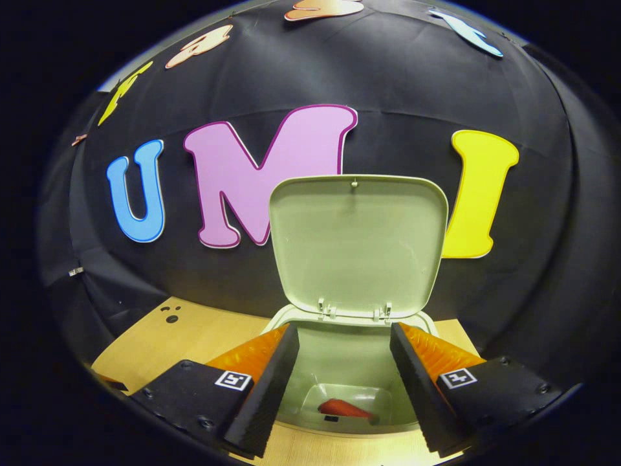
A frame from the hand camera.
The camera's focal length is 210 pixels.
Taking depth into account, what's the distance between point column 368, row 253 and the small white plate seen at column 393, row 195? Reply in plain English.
I don't see a small white plate.
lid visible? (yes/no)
Yes
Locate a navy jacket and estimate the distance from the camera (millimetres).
I don't see a navy jacket.
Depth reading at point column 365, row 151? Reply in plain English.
It's about 313 mm away.
